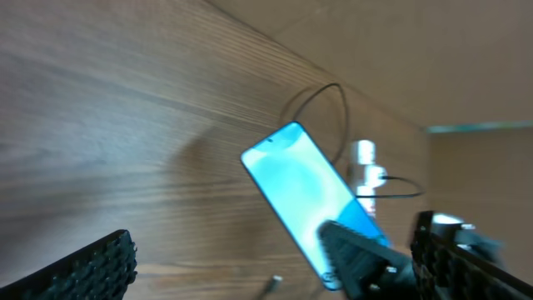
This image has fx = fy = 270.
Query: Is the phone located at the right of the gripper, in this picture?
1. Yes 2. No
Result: 1
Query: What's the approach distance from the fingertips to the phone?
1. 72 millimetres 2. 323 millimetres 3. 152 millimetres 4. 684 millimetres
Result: 3
